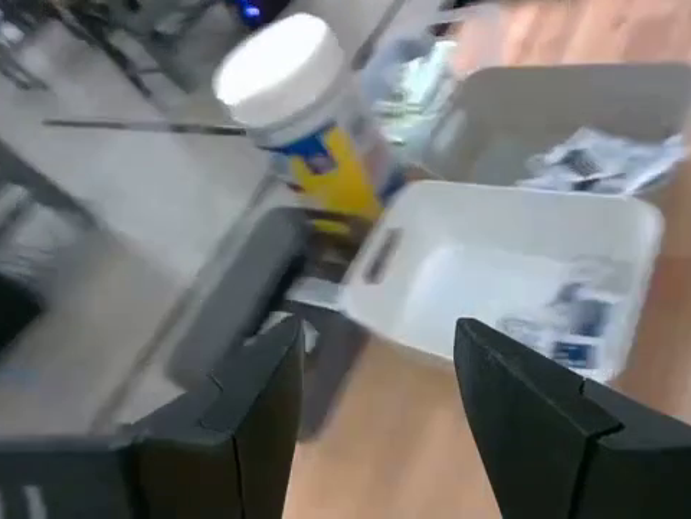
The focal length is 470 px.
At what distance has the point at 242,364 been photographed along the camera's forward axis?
0.078 metres

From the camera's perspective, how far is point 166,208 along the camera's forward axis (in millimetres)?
2489

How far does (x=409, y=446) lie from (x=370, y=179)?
226 millimetres

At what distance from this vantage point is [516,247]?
40.0 cm

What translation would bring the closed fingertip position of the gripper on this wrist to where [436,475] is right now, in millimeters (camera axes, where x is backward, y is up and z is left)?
(-228, -137, -57)

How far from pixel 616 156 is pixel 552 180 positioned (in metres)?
0.056

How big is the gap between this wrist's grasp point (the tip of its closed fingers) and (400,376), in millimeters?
299

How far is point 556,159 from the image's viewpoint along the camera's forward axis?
16.34 inches

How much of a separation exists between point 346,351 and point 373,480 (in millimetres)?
115

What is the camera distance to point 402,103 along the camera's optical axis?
550 millimetres

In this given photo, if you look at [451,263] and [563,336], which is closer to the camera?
[563,336]

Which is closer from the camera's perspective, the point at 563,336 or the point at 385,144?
the point at 563,336

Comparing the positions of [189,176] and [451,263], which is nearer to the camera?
[451,263]

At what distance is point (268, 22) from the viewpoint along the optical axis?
327.8 centimetres

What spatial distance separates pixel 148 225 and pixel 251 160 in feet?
2.161

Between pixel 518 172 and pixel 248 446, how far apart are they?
0.451 meters

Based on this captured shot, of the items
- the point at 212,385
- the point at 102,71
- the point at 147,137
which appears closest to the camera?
the point at 212,385

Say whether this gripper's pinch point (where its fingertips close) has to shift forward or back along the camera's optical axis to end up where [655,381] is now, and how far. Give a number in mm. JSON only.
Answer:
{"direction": "forward", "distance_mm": 201}

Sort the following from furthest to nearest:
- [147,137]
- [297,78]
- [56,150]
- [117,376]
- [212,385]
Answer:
[56,150] > [147,137] > [117,376] > [297,78] > [212,385]

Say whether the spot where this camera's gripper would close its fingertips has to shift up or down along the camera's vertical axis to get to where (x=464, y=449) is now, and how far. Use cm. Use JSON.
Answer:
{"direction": "down", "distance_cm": 11.9}

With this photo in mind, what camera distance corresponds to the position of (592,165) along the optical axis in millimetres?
398

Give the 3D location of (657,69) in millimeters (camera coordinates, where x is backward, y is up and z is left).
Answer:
(-364, 148, -244)

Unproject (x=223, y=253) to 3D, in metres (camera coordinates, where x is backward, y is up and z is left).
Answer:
(-2.042, 0.028, 0.535)

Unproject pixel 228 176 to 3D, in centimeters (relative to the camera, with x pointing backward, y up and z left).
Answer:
(-239.3, 42.5, 60.4)

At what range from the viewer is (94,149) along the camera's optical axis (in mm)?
3432

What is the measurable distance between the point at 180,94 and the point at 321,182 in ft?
10.913

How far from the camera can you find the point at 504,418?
0.266 ft
